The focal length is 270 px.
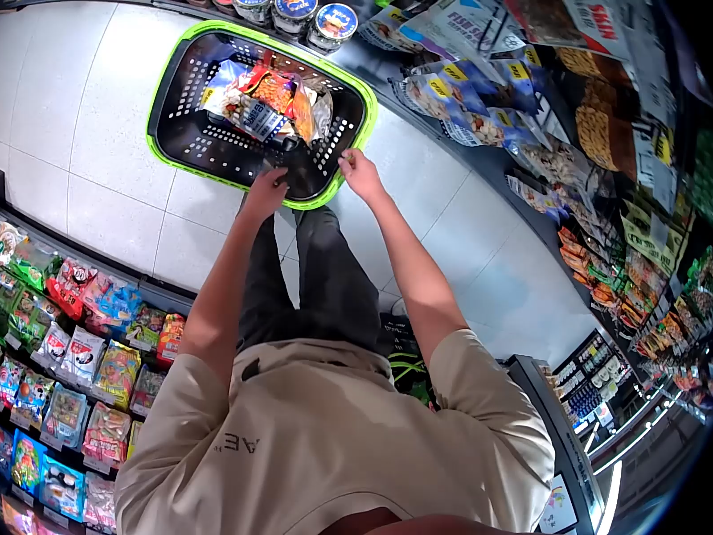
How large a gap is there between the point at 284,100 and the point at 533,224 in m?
1.479

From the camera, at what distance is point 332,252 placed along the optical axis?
617 mm

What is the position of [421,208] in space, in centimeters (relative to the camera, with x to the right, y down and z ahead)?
(32.2, -28.5, 129.3)

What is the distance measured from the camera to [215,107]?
688 mm

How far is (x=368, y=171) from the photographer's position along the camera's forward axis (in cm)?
48.7

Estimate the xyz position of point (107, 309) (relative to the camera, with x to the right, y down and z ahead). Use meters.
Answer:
(-1.071, 0.207, 0.813)

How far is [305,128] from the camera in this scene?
2.421 ft

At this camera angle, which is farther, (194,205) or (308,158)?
(194,205)

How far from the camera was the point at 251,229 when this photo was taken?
15.82 inches

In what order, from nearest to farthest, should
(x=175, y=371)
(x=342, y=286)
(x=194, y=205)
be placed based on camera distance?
(x=175, y=371) → (x=342, y=286) → (x=194, y=205)

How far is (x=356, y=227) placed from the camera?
1.234 metres

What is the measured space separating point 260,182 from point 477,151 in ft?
3.155

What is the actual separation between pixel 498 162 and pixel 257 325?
45.79 inches

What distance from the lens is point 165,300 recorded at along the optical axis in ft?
3.767

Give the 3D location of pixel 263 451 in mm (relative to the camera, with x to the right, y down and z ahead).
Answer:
(-74, 161, 186)

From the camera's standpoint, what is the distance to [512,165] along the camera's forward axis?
42.24 inches

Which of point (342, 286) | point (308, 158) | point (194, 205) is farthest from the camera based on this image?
point (194, 205)

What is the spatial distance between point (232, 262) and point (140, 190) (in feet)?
3.065

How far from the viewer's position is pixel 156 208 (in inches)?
36.51

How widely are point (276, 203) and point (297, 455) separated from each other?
1.310 ft

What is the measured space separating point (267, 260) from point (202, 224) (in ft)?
2.127

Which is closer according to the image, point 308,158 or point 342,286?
point 342,286
